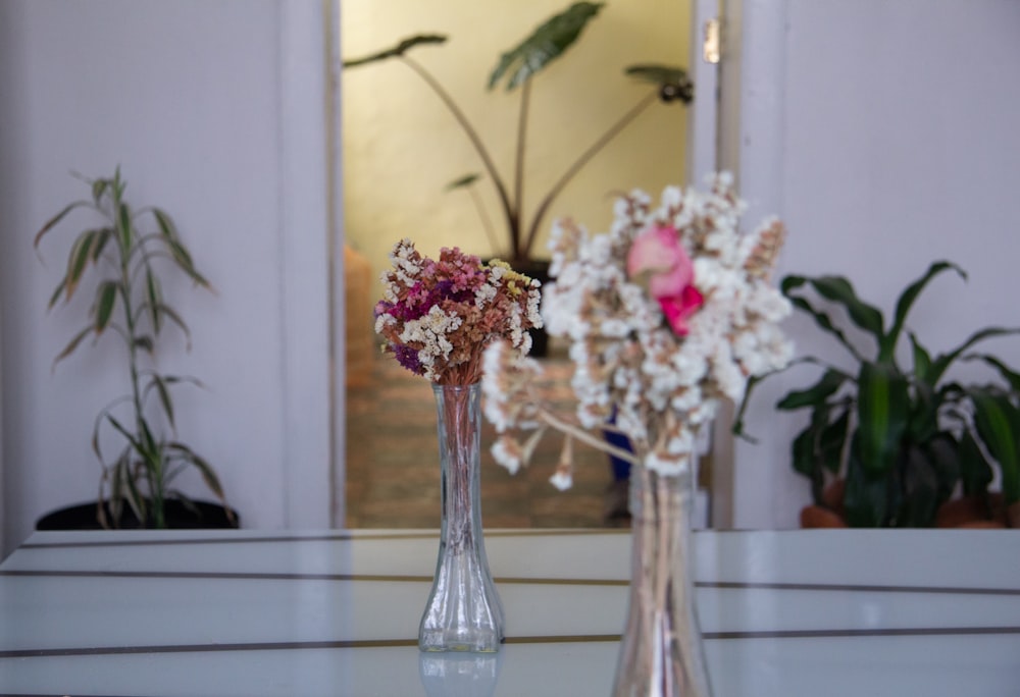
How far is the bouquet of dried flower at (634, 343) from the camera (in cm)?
78.3
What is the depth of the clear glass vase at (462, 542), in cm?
116.0
